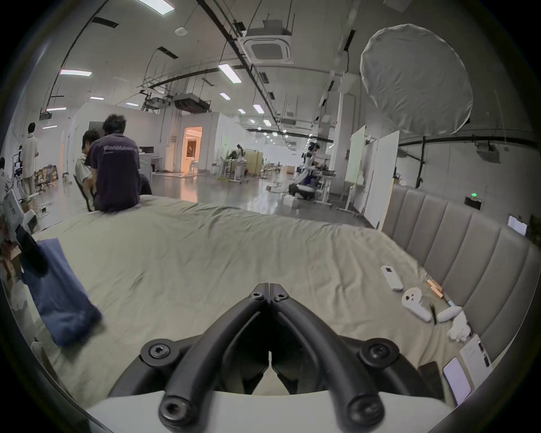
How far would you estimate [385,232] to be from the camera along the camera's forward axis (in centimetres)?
88.9

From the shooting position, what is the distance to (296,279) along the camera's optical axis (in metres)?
0.45

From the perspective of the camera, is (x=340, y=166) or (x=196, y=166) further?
(x=196, y=166)

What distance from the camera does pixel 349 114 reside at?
15.221 ft

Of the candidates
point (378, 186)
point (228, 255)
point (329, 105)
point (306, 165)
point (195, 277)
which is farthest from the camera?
point (329, 105)

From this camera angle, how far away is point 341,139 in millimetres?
4954

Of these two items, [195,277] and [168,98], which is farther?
[168,98]

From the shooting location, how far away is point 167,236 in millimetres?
545

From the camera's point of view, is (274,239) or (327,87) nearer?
(274,239)

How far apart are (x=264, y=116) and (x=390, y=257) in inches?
311.96

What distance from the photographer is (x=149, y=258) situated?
1.313 feet

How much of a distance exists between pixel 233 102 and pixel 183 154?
3378 mm

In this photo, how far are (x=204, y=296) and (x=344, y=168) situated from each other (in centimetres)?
586.8

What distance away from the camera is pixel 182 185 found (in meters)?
4.17

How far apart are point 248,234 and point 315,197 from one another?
414.9 centimetres

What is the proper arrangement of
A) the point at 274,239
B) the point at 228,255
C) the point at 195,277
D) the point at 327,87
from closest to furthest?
1. the point at 195,277
2. the point at 228,255
3. the point at 274,239
4. the point at 327,87

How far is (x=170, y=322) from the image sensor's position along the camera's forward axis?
0.24 meters

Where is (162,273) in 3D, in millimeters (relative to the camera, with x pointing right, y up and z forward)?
(-301, -158, 361)

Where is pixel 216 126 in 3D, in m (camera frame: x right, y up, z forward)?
(-2.343, 3.919, 5.992)

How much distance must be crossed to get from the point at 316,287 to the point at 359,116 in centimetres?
654.9

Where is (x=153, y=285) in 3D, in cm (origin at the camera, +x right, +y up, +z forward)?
(-29.8, -17.5, 31.3)

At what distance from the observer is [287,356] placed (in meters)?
0.07

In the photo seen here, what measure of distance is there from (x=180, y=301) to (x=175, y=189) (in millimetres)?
4309
